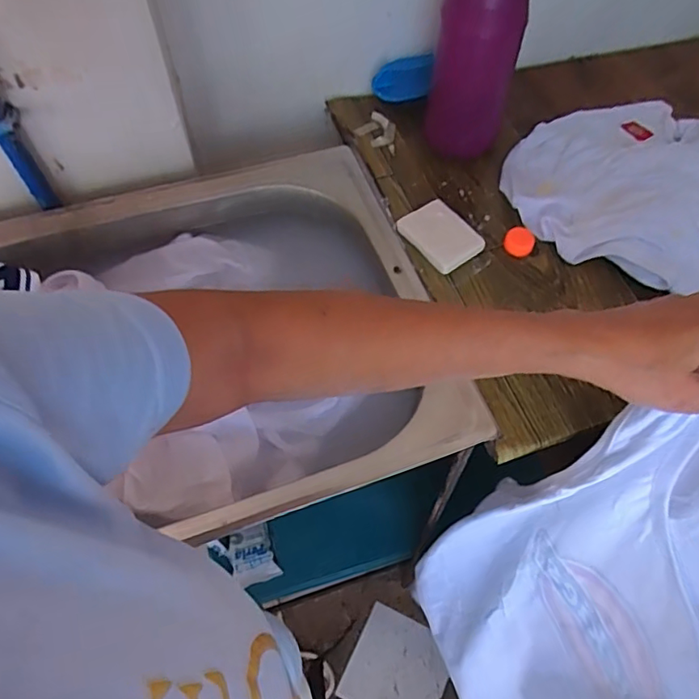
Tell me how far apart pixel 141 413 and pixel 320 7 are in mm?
501

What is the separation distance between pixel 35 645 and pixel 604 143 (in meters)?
0.738

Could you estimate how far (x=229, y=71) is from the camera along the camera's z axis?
0.681 meters

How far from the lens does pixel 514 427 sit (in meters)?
0.516

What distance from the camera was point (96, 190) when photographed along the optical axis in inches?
25.31

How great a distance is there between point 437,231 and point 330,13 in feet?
0.813

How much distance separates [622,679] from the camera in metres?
0.494

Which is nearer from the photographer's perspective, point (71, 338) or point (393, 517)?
point (71, 338)

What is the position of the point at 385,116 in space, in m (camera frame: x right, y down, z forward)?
(0.046, -0.282, 0.712)

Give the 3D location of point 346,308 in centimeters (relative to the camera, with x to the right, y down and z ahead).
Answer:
(-0.1, -2.3, 33.8)

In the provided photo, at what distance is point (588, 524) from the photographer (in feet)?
1.645

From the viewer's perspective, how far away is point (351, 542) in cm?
94.3

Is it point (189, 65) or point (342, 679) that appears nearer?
point (189, 65)

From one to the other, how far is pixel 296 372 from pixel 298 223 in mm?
377

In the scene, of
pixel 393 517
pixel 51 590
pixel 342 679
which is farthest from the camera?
pixel 342 679

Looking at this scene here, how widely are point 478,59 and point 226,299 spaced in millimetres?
419

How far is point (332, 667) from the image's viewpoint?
1.114 meters

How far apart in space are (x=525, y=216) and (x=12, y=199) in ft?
1.791

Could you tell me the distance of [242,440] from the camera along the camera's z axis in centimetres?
54.1

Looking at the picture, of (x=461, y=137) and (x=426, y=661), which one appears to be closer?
(x=461, y=137)

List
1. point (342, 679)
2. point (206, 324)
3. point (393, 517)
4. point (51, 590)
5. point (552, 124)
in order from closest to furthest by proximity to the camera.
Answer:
point (51, 590) < point (206, 324) < point (552, 124) < point (393, 517) < point (342, 679)

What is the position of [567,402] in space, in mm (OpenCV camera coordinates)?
(203, 50, 512)

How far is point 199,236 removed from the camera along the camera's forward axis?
26.50 inches
